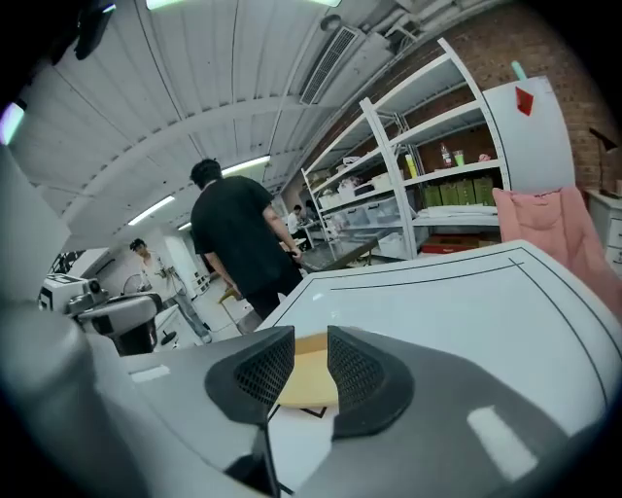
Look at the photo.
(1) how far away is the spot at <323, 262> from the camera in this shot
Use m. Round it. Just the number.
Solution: 1.13
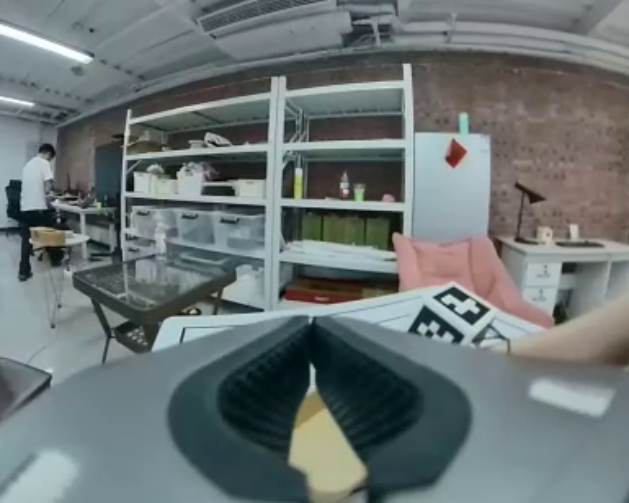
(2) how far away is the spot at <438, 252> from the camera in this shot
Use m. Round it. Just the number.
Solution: 1.40
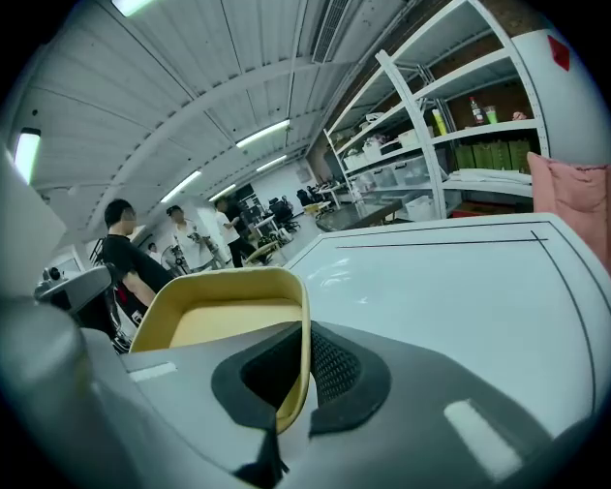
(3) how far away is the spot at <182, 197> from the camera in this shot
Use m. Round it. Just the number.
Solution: 4.11
